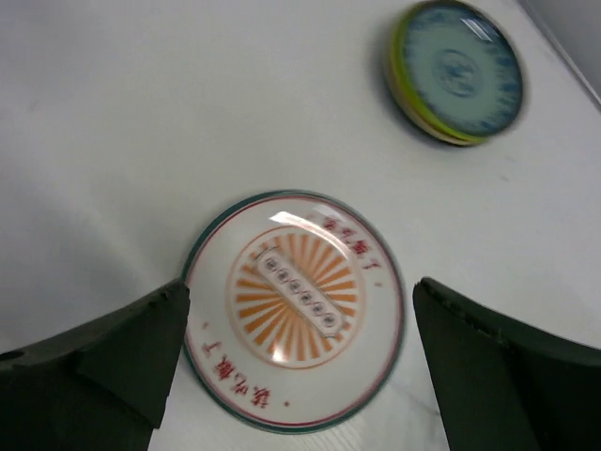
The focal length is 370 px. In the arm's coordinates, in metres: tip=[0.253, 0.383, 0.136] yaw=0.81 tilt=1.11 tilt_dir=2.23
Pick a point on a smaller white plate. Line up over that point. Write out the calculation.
Smaller white plate: at (297, 324)
Going straight down, the gripper lands at: (246, 302)
Gap right in the picture ~ 0.039 m
Gap up in the picture ~ -0.017 m
Picture right, in the arm's axes = (cos(yaw), sin(yaw)) = (cos(0.81), sin(0.81)) = (0.689, 0.724)
Picture up, in the arm's axes = (-sin(yaw), cos(yaw)) = (-0.724, 0.689)
Move = gap right * picture right + gap up * picture up = 0.039 * (0.689, 0.724) + (-0.017) * (-0.724, 0.689) = (0.039, 0.017) m
New position = tip + move = (0.253, 0.383) + (0.039, 0.017) = (0.292, 0.400) m
Distance to move = sqrt(0.039**2 + 0.017**2) = 0.043 m
Lined up to begin with (within 0.02 m)? 0.043 >= 0.02, so no
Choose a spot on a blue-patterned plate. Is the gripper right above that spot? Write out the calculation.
Blue-patterned plate: at (455, 66)
Going straight down, the gripper lands at: (246, 302)
Gap right in the picture ~ 0.195 m
Gap up in the picture ~ 0.230 m
Picture right, in the arm's axes = (cos(yaw), sin(yaw)) = (cos(0.81), sin(0.81)) = (0.689, 0.724)
Picture up, in the arm's axes = (-sin(yaw), cos(yaw)) = (-0.724, 0.689)
Move = gap right * picture right + gap up * picture up = 0.195 * (0.689, 0.724) + 0.230 * (-0.724, 0.689) = (-0.032, 0.300) m
New position = tip + move = (0.253, 0.383) + (-0.032, 0.300) = (0.221, 0.683) m
Distance to move = sqrt((-0.032)**2 + 0.300**2) = 0.302 m
Lined up (within 0.02 m)? 0.302 >= 0.02, so no
